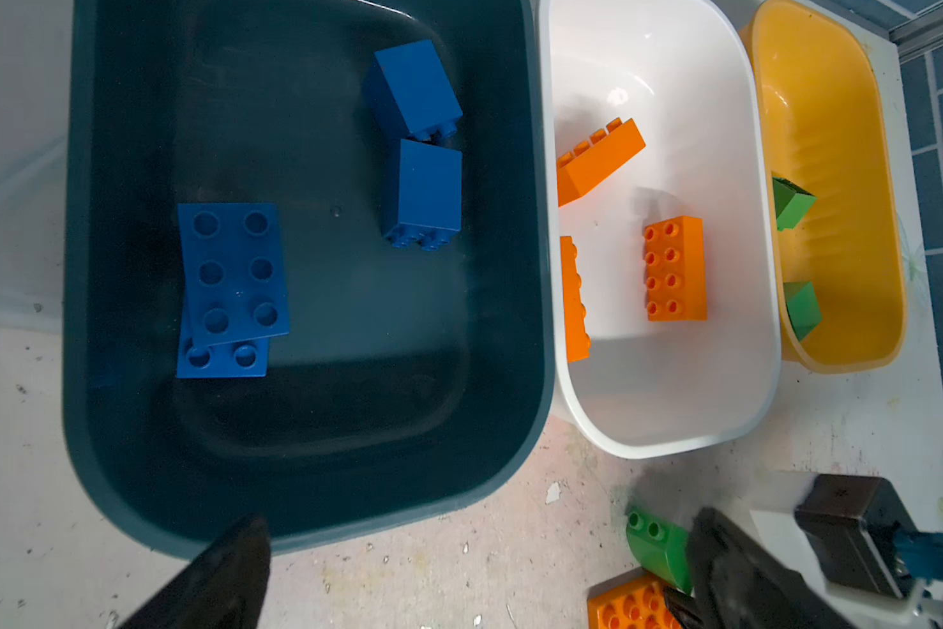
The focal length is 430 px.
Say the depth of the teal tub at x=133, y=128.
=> I'd say 158 millimeters.
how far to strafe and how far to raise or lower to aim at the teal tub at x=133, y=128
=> You'd go 124 millimeters to the left and 63 millimeters up.
